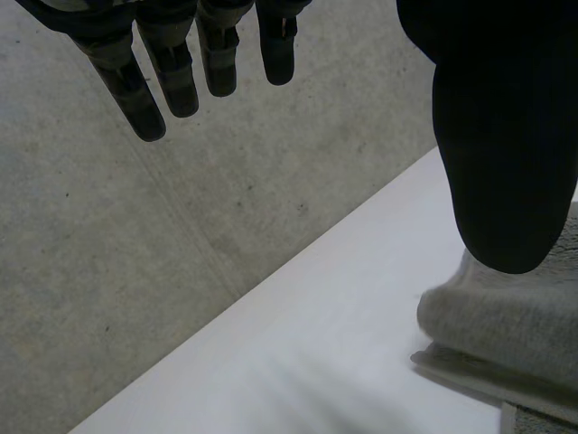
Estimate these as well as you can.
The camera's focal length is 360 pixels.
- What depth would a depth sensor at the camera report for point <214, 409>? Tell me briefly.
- 15.9 in or so.
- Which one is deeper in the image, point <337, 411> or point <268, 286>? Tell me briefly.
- Point <268, 286>, it's more distant.
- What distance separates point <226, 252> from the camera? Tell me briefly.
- I'd estimate 26.7 in.
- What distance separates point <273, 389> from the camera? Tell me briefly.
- It's about 14.9 in away.
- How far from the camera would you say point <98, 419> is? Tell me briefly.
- I'd estimate 21.3 in.
